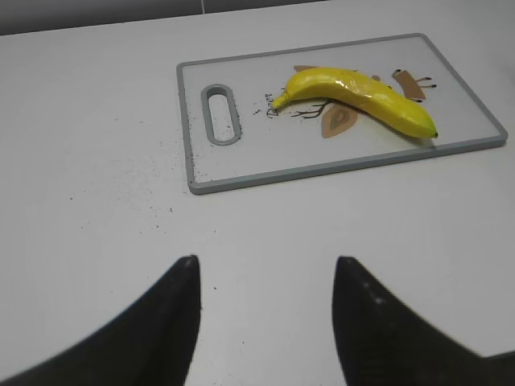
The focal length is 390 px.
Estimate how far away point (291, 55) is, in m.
0.560
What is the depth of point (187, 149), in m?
0.452
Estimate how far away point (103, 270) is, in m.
0.367
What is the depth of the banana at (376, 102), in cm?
44.1
